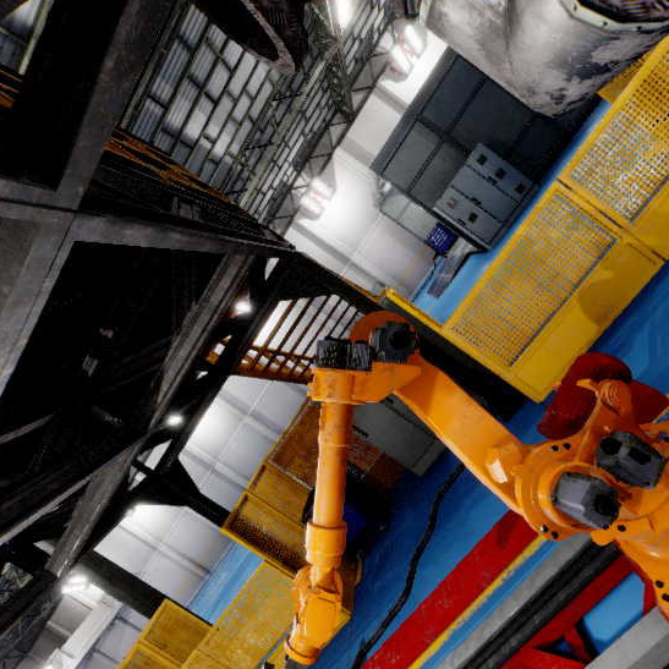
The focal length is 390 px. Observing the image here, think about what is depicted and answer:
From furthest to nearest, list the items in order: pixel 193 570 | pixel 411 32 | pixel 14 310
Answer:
1. pixel 193 570
2. pixel 411 32
3. pixel 14 310

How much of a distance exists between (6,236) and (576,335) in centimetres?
497

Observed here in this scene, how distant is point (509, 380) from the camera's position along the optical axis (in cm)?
460

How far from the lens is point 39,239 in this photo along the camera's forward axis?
121 centimetres

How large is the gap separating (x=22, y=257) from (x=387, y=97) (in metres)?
23.4

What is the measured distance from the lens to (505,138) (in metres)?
12.0

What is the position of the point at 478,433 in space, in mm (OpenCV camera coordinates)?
(787, 543, 2076)

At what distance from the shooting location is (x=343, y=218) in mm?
22211

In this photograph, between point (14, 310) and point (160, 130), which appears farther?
point (160, 130)

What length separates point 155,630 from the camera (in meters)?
7.54

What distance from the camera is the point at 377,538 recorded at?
6265 millimetres

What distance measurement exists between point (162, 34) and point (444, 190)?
27.1 feet

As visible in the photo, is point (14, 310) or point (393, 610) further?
point (393, 610)

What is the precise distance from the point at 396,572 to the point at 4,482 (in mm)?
4490

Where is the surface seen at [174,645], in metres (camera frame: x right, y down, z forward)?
(-3.15, 6.15, 7.49)

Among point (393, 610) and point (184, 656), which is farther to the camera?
point (184, 656)

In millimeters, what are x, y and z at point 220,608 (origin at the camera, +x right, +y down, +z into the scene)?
(-4511, 10940, 15132)

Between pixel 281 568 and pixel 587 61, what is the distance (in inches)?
241

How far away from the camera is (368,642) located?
4468 mm

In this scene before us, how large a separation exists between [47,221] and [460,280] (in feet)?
43.5

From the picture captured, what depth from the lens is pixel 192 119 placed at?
11.5 m

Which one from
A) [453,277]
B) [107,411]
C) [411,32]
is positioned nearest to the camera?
[107,411]

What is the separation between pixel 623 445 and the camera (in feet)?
5.89
